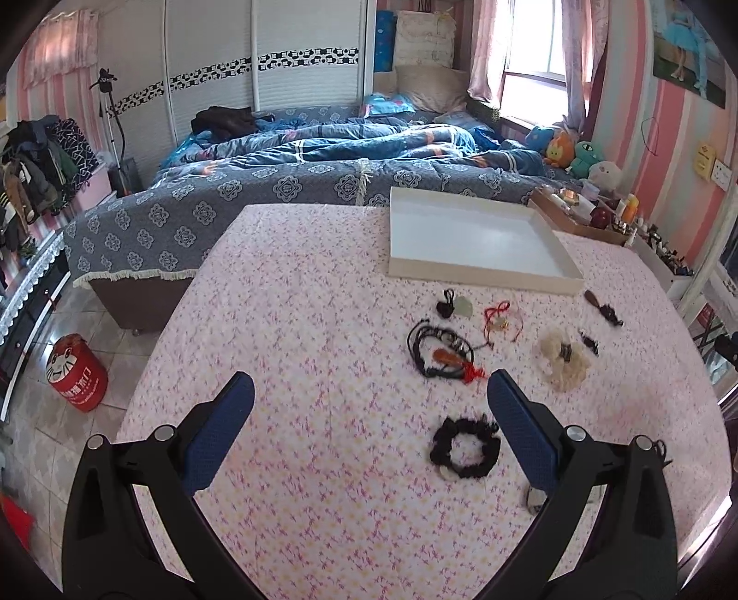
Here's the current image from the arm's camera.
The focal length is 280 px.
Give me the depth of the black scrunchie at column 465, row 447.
About 0.230 meters.
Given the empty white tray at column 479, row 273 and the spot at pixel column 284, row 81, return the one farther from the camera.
The spot at pixel column 284, row 81.
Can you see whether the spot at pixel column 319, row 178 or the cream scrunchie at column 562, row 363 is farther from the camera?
The spot at pixel column 319, row 178.
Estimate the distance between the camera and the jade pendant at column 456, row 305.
About 0.354 meters.
